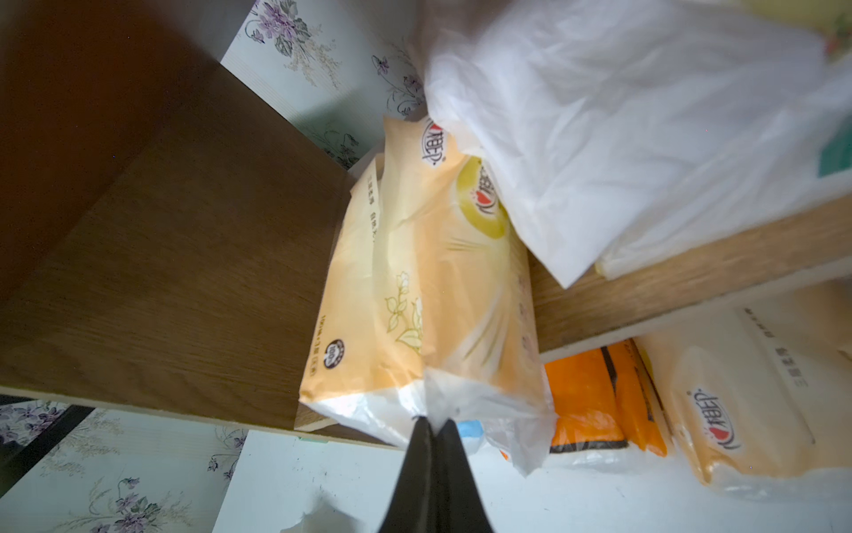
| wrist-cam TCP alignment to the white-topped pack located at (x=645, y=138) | 5.1 centimeters to the right, 8.1 centimeters up |
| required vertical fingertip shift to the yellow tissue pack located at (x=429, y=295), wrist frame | 3.7 centimeters up |
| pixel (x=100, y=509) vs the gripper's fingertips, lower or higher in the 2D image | lower |
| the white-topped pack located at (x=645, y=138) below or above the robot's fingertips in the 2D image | above |
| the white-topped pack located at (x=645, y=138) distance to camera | 7.1 centimeters |
